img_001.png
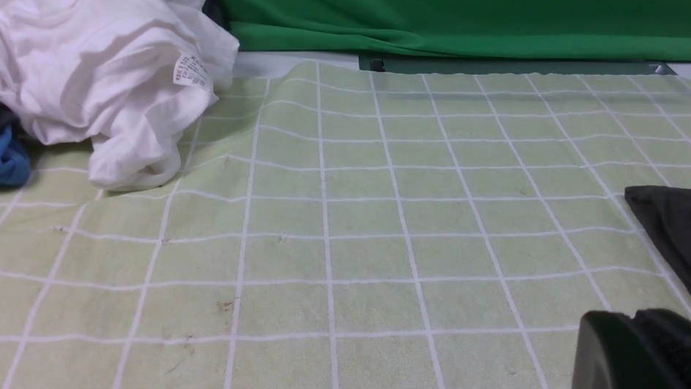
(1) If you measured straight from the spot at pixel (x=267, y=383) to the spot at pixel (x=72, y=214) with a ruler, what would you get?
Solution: Measured in 3D, the distance from the spot at pixel (x=267, y=383) to the spot at pixel (x=72, y=214) is 5.6 inches.
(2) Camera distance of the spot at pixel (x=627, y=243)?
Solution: The z-distance from the camera to the spot at pixel (x=627, y=243) is 15.3 inches.
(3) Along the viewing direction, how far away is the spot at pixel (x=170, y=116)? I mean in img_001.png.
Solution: As far as I can tell, the spot at pixel (x=170, y=116) is 14.9 inches from the camera.
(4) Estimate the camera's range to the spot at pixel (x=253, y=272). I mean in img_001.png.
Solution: From the lens, the spot at pixel (x=253, y=272) is about 13.8 inches away.
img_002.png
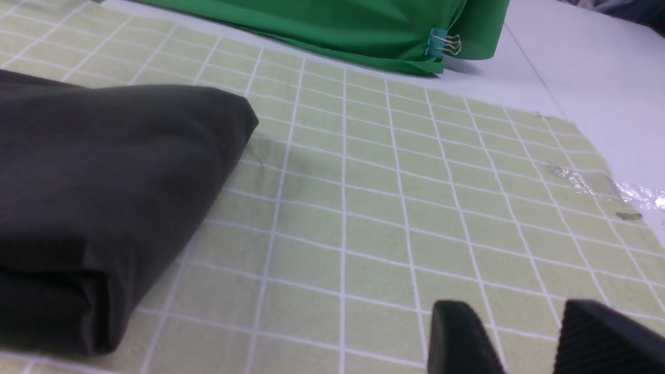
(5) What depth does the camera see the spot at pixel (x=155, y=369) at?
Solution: From where the picture was taken, the spot at pixel (x=155, y=369) is about 9.8 inches away.
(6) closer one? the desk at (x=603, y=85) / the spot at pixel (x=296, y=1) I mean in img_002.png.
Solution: For the desk at (x=603, y=85) versus the spot at pixel (x=296, y=1), closer to the camera is the spot at pixel (x=296, y=1).
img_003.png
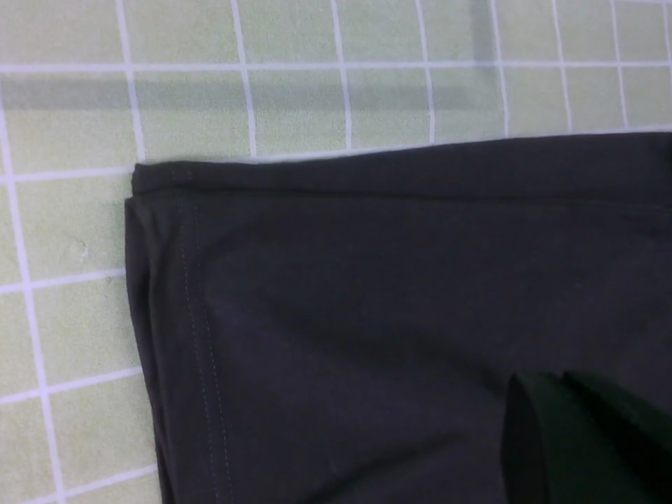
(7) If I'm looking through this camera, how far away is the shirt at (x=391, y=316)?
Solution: Relative to the camera, the shirt at (x=391, y=316) sits at a depth of 11.8 inches.
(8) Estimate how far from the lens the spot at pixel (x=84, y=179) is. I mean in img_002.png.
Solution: As far as I can tell, the spot at pixel (x=84, y=179) is 10.4 inches from the camera.
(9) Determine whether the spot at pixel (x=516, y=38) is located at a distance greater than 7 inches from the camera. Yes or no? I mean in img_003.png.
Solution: Yes
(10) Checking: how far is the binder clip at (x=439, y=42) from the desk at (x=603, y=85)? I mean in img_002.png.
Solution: The desk at (x=603, y=85) lies at a distance from the binder clip at (x=439, y=42) of about 12.7 inches.
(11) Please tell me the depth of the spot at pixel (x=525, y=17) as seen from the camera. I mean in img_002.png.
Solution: The camera is separated from the spot at pixel (x=525, y=17) by 41.3 inches.
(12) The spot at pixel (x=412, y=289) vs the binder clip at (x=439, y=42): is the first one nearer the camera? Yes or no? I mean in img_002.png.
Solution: Yes
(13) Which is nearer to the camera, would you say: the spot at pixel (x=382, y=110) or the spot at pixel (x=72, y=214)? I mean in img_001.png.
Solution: Of the spot at pixel (x=72, y=214) and the spot at pixel (x=382, y=110), the one nearer the lens is the spot at pixel (x=72, y=214).
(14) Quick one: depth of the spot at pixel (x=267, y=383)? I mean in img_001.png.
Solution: Measured from the camera, the spot at pixel (x=267, y=383) is 11.4 inches away.
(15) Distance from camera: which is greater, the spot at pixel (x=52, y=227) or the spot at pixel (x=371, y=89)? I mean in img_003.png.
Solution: Of the pair the spot at pixel (x=52, y=227) and the spot at pixel (x=371, y=89), the one farther out is the spot at pixel (x=371, y=89).
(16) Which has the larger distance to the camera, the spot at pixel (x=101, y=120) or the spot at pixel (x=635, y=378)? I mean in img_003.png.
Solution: Of the spot at pixel (x=101, y=120) and the spot at pixel (x=635, y=378), the one farther from the camera is the spot at pixel (x=635, y=378).
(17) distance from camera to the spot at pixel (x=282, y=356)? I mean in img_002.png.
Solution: The range from the camera to the spot at pixel (x=282, y=356) is 10.7 inches.
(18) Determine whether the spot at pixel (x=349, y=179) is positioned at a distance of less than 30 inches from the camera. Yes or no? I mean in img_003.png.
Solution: Yes
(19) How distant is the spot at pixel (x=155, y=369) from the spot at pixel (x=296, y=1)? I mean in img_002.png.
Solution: The distance from the spot at pixel (x=296, y=1) to the spot at pixel (x=155, y=369) is 19.2 inches.
